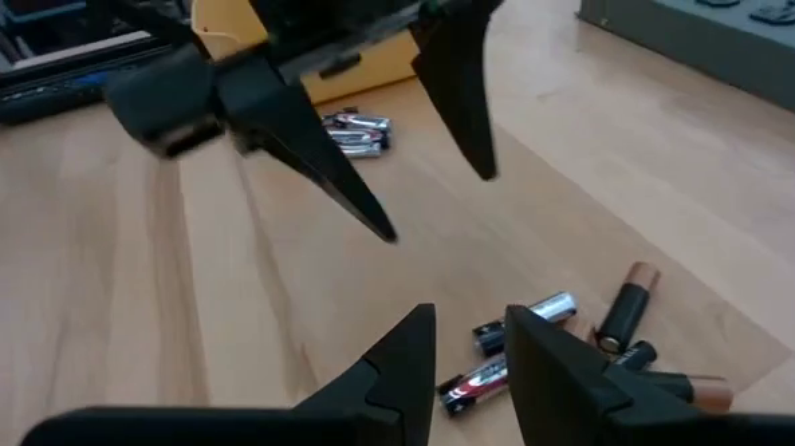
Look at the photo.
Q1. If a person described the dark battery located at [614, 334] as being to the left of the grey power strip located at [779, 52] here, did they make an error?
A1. no

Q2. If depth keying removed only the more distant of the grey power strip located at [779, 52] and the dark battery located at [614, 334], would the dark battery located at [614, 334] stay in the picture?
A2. yes

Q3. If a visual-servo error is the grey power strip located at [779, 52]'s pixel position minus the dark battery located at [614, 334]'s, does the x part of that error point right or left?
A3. right

